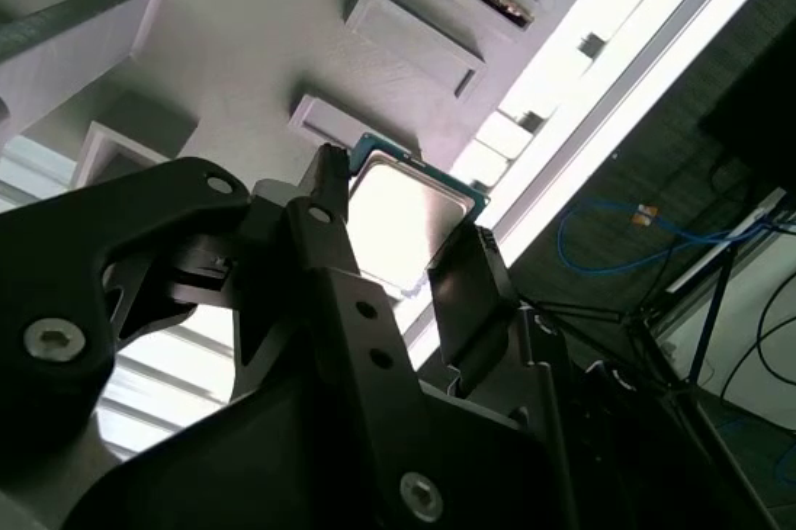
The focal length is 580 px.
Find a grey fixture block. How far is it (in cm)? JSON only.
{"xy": [378, 19], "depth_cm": 22.1}
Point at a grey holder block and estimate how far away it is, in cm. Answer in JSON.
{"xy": [138, 132], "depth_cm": 22.7}
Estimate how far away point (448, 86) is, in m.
0.240
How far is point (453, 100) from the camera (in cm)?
24.8
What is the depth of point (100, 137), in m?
0.218
